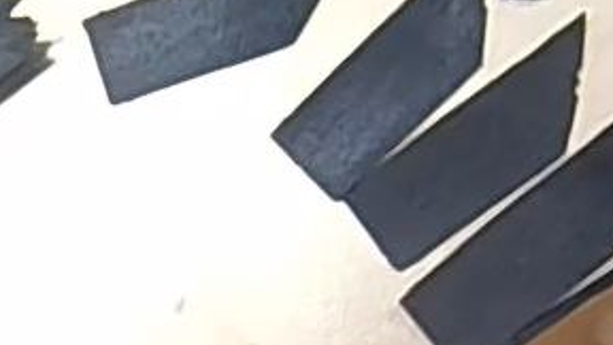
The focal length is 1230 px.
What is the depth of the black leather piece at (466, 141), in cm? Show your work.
Opposite edges: (352, 212), (584, 41)
True size ≈ 6.5 cm
Size in pixels = √((584 − 352)² + (212 − 41)²) = 288 px
Depth = focal length × true size / size in pixels = 1230 × 6.5 / 288 = 27.8 cm
